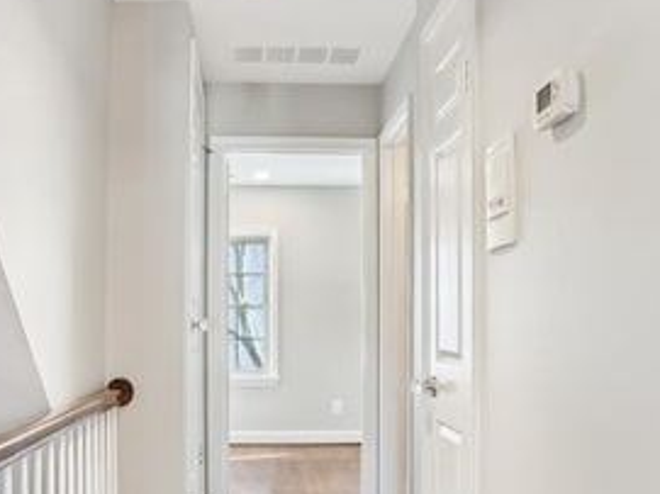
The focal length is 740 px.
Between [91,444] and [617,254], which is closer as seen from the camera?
[617,254]

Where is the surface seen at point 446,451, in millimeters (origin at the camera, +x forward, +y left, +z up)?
(2270, -359, -640)

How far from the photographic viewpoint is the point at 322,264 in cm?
689

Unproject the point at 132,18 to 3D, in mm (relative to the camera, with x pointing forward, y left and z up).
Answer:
(3010, 792, 897)

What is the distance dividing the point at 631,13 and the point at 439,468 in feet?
5.14

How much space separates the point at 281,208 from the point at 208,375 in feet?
10.8

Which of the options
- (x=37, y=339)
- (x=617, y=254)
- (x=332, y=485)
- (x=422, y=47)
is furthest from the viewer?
(x=332, y=485)

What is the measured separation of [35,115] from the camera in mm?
1933

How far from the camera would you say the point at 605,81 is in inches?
51.2

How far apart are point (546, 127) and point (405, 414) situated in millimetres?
2529

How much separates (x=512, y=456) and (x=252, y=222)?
17.5 ft

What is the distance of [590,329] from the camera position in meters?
1.31

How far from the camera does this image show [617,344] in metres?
1.22

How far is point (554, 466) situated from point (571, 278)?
36 centimetres

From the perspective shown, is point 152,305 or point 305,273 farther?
point 305,273

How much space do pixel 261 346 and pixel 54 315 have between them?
4.73 m

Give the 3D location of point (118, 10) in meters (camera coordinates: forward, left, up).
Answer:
(3.01, 0.85, 0.93)

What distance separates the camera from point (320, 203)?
691cm

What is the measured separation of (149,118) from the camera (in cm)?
297

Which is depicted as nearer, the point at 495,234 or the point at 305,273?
the point at 495,234

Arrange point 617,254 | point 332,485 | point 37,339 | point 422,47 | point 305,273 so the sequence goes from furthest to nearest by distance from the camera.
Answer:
point 305,273 > point 332,485 > point 422,47 > point 37,339 > point 617,254

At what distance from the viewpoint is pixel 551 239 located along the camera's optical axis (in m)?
1.51

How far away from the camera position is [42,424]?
1662 mm
